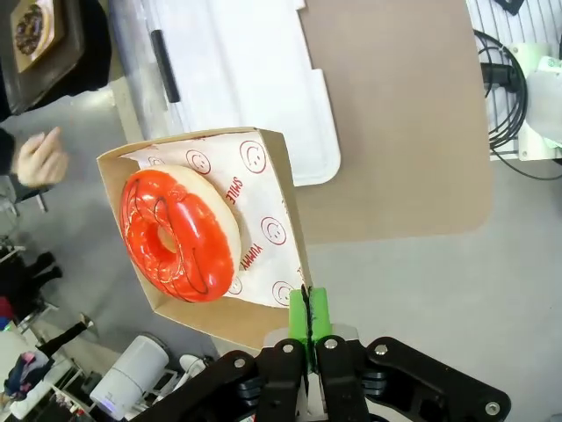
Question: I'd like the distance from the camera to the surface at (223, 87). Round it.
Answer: around 47 centimeters

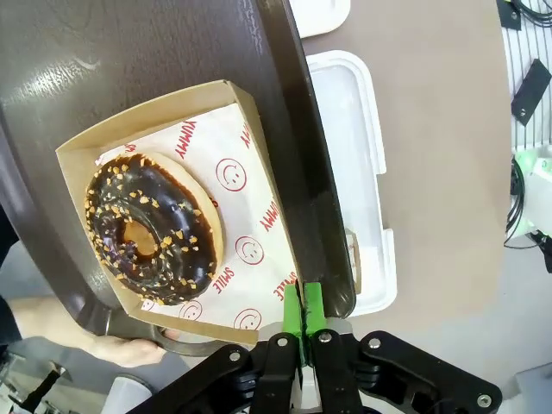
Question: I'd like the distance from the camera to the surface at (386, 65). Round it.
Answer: around 39 centimeters

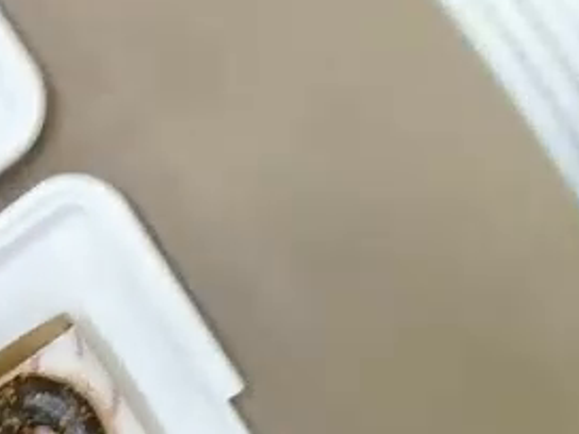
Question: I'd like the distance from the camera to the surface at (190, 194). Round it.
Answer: around 48 centimeters

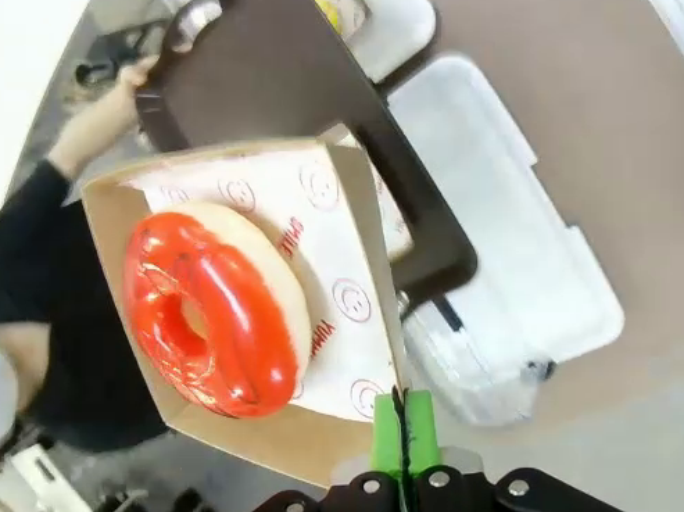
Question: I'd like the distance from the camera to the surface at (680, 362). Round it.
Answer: around 63 centimeters

